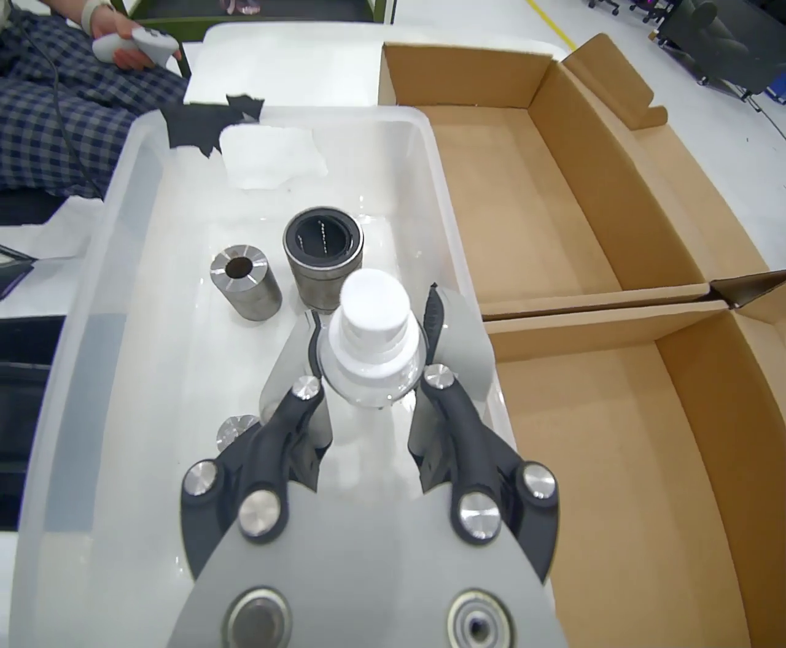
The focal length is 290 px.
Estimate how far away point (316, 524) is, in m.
0.057
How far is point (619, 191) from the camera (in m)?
0.269
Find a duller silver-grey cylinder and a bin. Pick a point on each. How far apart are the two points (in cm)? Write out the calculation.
Duller silver-grey cylinder: pixel (245, 280), depth ≈ 19.5 cm
Bin: pixel (443, 183), depth ≈ 18.1 cm
Gap in the image plane ≈ 14.2 cm
Depth gap = 19.5 - 18.1 = 1.4 cm
Straight-line distance = √(gap in the image plane² + depth gap²) = √(14.2² + 1.4²) = 14.3 cm
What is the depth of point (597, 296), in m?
0.194
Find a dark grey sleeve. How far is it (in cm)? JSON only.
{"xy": [323, 244], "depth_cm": 21.6}
